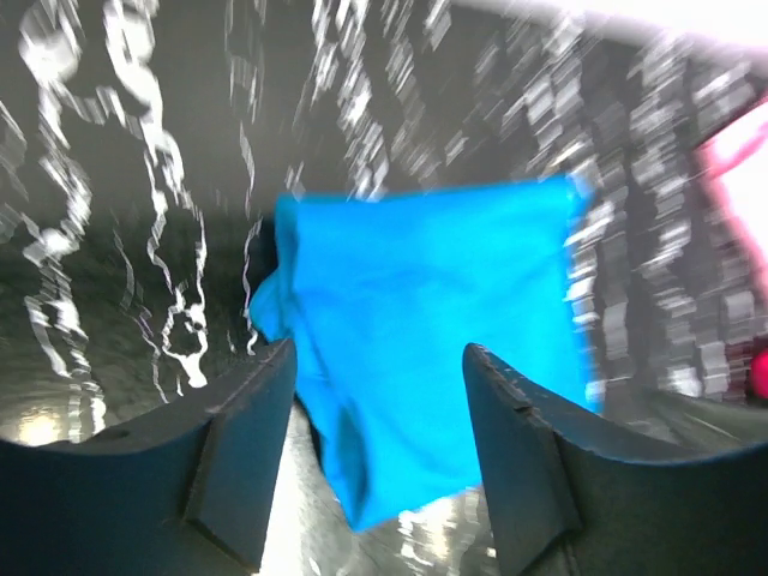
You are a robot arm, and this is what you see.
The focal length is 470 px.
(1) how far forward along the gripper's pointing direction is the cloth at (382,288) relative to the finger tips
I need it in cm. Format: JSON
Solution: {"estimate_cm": 10.0}
